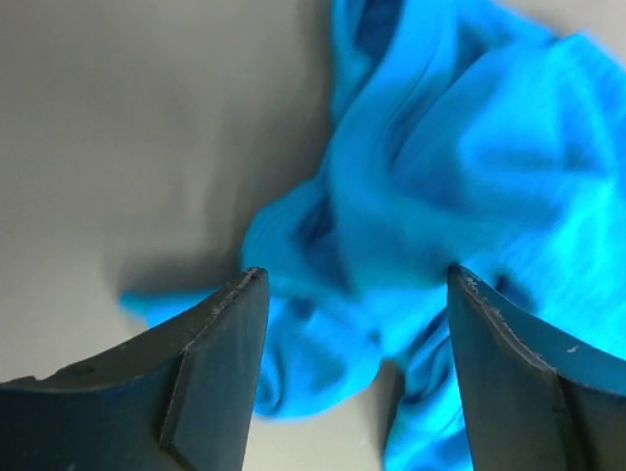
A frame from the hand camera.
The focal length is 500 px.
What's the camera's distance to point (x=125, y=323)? Around 17.9 centimeters
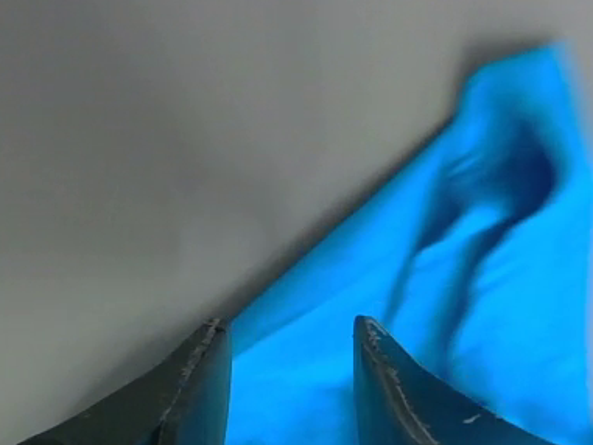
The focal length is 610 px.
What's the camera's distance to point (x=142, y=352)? Around 17.2 centimeters
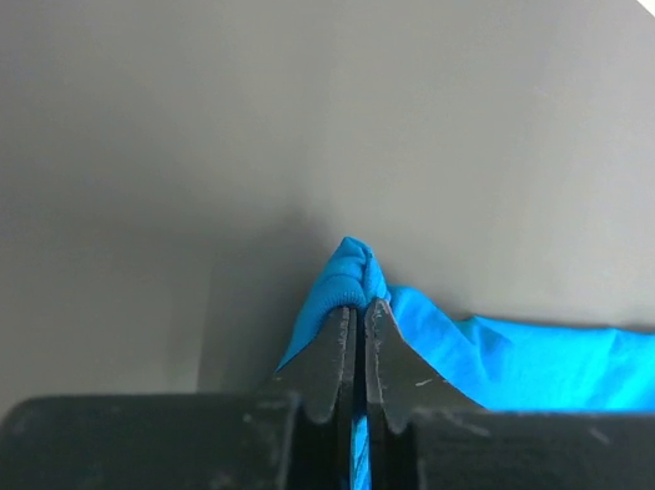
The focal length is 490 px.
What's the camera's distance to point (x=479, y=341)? Around 21.1 centimeters
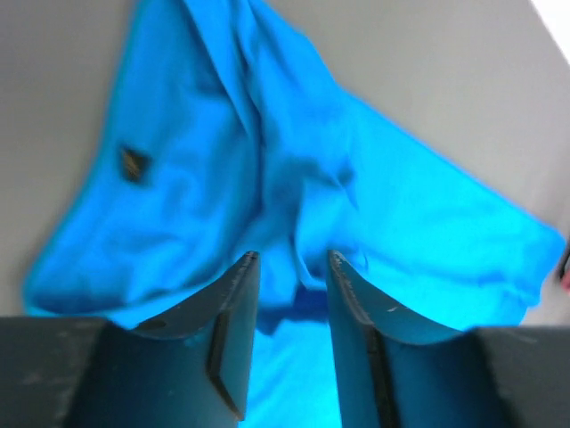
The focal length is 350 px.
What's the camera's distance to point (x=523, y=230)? Around 44.9 centimeters
